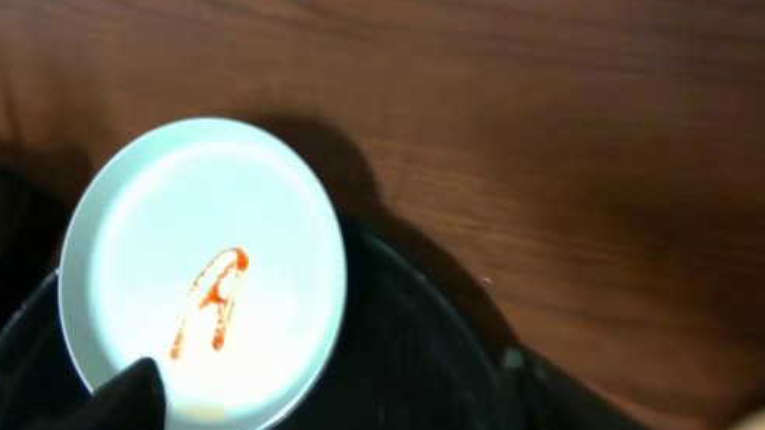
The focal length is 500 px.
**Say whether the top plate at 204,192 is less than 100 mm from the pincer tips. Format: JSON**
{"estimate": false}

